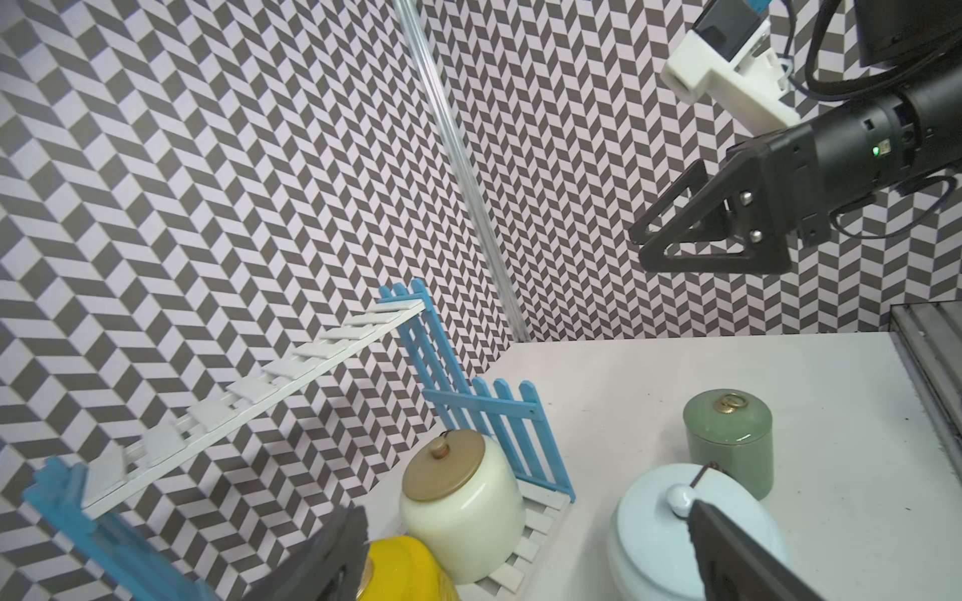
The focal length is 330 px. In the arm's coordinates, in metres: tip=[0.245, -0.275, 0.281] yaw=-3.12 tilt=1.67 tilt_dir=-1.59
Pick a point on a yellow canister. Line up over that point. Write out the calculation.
Yellow canister: pixel (406, 574)
Going straight down, the gripper lands: below the picture
Offset right in the picture ≈ -0.155 m
Offset up in the picture ≈ 0.124 m
Picture right, in the arm's axes = (cos(yaw), sin(yaw)) = (cos(-3.12), sin(-3.12)) = (-1.000, -0.022)
Picture up, in the arm's axes = (-sin(yaw), cos(yaw)) = (0.022, -1.000)
Move = offset right × picture right + offset up × picture up = -0.155 × (-1.000, -0.022) + 0.124 × (0.022, -1.000) = (0.158, -0.121) m
Target = tip + move = (0.245, -0.275) + (0.158, -0.121) = (0.403, -0.396) m
Length of the move = √(0.158² + (-0.121)²) = 0.199 m
Lined up to begin with (within 0.02 m)? 0.199 ≥ 0.02, so no
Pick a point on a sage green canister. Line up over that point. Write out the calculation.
Sage green canister: pixel (726, 416)
Going straight down, the gripper lands: below the picture
Offset right in the picture ≈ 0.162 m
Offset up in the picture ≈ 0.215 m
Picture right, in the arm's axes = (cos(yaw), sin(yaw)) = (cos(-3.12), sin(-3.12)) = (-1.000, -0.022)
Picture up, in the arm's axes = (-sin(yaw), cos(yaw)) = (0.022, -1.000)
Move = offset right × picture right + offset up × picture up = 0.162 × (-1.000, -0.022) + 0.215 × (0.022, -1.000) = (-0.157, -0.219) m
Target = tip + move = (0.245, -0.275) + (-0.157, -0.219) = (0.088, -0.494) m
Length of the move = √((-0.157)² + (-0.219)²) = 0.269 m
Lined up to begin with (within 0.02 m)? 0.269 ≥ 0.02, so no
